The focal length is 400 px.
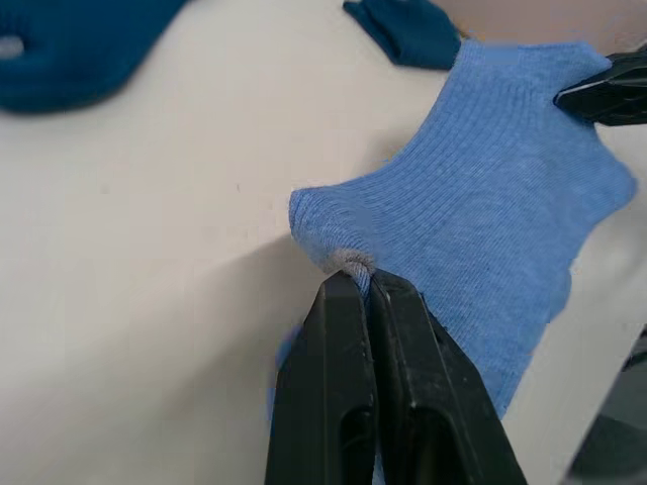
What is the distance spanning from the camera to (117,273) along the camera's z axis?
0.14 metres

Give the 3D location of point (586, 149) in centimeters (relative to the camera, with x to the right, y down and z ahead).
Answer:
(12.6, -4.4, 18.8)

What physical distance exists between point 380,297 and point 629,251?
0.28 metres

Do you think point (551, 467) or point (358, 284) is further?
point (551, 467)

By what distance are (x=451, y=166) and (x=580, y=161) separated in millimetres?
82

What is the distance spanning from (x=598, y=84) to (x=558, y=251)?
0.08 metres

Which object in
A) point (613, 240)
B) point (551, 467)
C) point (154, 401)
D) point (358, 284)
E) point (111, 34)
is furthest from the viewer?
point (613, 240)

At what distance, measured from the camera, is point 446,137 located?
0.500 ft

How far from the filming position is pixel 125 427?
120 millimetres

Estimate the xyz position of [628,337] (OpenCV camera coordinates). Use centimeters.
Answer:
(17.1, 5.4, 22.0)

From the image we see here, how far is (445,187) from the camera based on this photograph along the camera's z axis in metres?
0.14

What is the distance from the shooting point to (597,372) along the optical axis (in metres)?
0.20

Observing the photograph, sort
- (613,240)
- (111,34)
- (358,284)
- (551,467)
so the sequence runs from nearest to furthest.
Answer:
(358,284), (551,467), (111,34), (613,240)

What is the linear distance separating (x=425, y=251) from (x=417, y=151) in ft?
0.13

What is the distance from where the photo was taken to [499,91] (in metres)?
0.17

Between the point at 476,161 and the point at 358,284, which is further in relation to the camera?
the point at 476,161

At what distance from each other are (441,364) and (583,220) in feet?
0.50

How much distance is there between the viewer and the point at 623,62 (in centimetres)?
18.0

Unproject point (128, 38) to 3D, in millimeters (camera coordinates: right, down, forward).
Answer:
(-105, -109, 213)

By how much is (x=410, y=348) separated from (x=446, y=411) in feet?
0.04

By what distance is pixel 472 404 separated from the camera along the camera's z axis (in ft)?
0.19

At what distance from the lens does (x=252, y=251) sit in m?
0.17

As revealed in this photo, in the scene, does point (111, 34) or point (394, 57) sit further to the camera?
point (394, 57)
